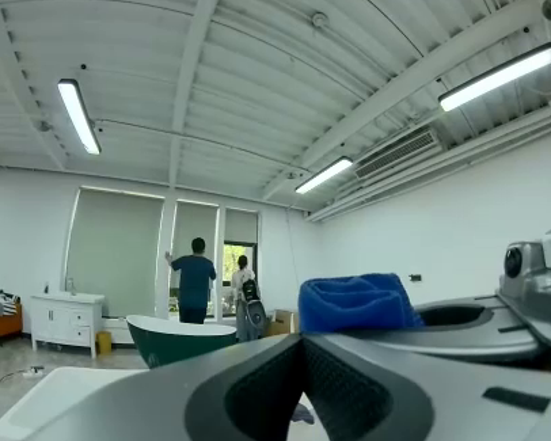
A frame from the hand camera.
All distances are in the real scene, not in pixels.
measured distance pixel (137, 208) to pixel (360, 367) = 4.14 metres.
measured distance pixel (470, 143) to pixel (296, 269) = 3.73 metres.
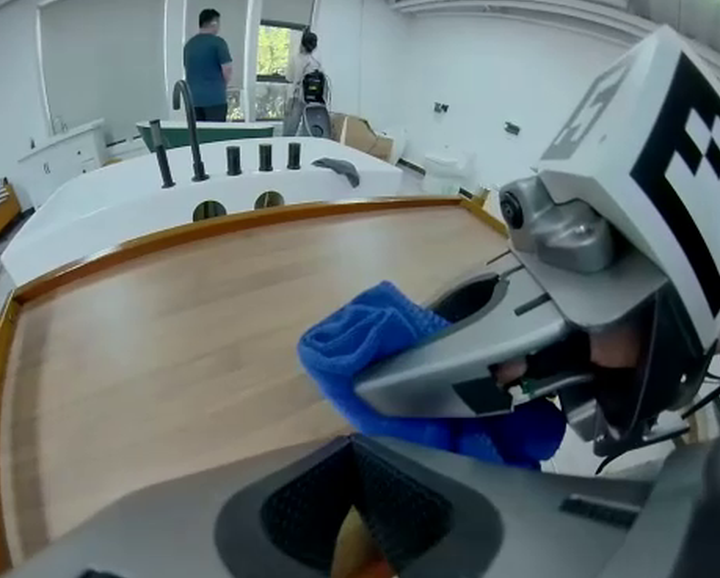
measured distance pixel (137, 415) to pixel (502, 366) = 0.20 metres.
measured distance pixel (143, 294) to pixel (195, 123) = 0.65 metres.
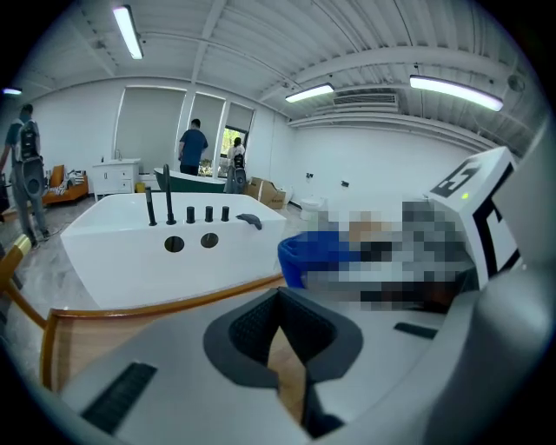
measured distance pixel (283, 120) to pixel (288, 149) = 0.95 metres.
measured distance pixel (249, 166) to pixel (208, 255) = 3.48 metres.
